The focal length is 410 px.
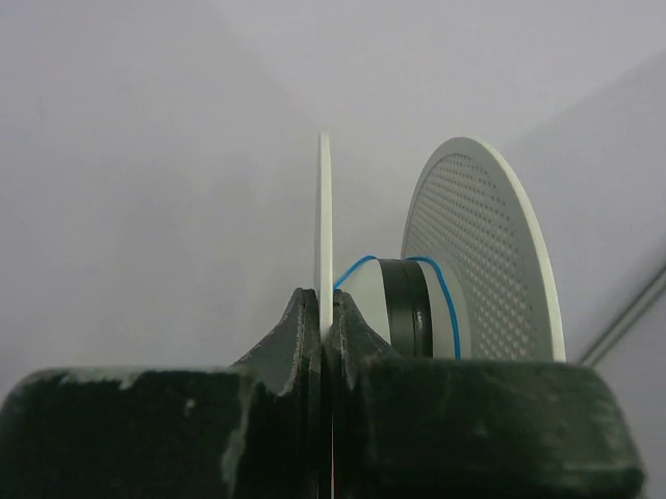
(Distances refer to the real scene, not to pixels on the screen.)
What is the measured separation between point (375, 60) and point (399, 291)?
0.31 meters

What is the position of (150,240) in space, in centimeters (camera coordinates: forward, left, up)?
(45.7, 20.6, 1.2)

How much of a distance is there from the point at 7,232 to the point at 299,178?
0.30 metres

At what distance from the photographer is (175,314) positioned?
53.3cm

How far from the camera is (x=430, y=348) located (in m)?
0.17

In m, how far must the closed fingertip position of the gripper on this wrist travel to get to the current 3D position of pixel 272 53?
0.30

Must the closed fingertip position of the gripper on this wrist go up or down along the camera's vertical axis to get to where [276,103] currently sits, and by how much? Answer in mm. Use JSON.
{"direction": "up", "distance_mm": 164}

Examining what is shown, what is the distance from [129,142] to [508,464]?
42.7cm

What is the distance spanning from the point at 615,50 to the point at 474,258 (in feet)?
1.51

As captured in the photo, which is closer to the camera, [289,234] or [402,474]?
[402,474]

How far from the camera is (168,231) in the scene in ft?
1.50

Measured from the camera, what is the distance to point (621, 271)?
0.73 m

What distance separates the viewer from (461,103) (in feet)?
1.49

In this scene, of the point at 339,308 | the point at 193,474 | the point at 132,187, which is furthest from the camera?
the point at 132,187

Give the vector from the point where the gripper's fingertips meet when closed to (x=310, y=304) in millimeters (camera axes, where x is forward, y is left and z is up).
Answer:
(-21, 4, 2)

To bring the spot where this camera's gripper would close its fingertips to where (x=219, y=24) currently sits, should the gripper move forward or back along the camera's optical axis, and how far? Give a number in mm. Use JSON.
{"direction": "forward", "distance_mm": 198}

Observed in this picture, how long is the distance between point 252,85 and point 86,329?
14.54 inches

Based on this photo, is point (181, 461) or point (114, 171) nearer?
point (181, 461)

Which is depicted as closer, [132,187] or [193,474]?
[193,474]

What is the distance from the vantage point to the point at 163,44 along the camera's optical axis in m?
0.34

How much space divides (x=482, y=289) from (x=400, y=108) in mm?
333

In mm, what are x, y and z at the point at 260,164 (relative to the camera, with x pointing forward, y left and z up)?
(435, 78, 93)

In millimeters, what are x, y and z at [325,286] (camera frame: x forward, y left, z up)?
(115, 3, -10)

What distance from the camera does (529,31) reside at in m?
0.42

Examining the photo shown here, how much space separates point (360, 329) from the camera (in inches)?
4.13

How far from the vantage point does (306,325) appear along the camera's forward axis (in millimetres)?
108

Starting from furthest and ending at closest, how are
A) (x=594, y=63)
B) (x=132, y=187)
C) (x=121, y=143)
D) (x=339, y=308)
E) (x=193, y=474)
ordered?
(x=594, y=63), (x=132, y=187), (x=121, y=143), (x=339, y=308), (x=193, y=474)
